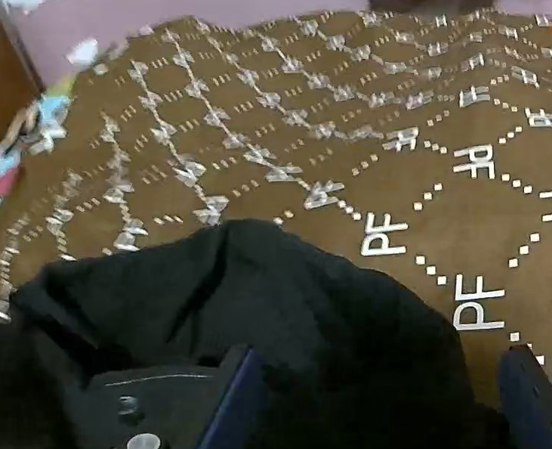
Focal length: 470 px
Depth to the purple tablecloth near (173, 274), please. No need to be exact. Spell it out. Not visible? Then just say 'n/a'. n/a
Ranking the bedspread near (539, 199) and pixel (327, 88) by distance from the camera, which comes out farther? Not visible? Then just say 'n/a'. pixel (327, 88)
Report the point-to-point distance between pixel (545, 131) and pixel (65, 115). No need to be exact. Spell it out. sixty-eight centimetres
